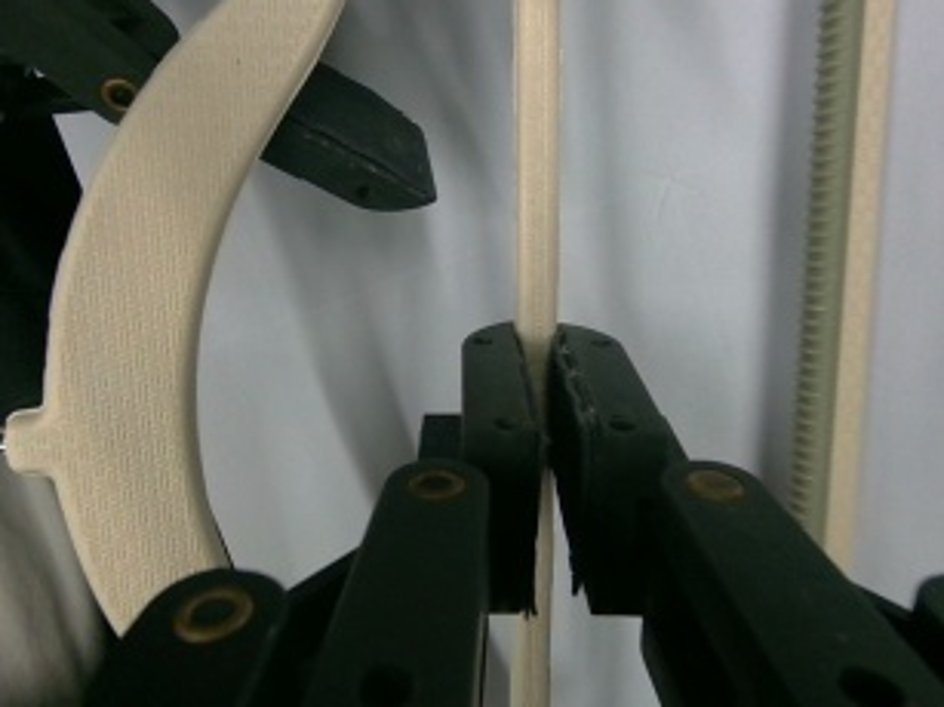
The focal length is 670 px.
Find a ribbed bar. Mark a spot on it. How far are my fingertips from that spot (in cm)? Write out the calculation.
Where the fingertips would meet: pixel (531, 376), depth ≈ 11.2 cm
Ribbed bar: pixel (844, 278), depth ≈ 11.7 cm
Forward = object depth - fingertip depth = 11.7 - 11.2 = 0.5 cm
Right of the fingertips ≈ 5.5 cm
Down from the fingertips ≈ -1.7 cm
Distance = sqrt(forward^2 + right^2 + down^2) = sqrt(0.5^2 + 5.5^2 + (-1.7)^2) = 5.8 cm
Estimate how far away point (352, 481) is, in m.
0.144
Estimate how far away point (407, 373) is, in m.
0.138
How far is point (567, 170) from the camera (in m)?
0.126
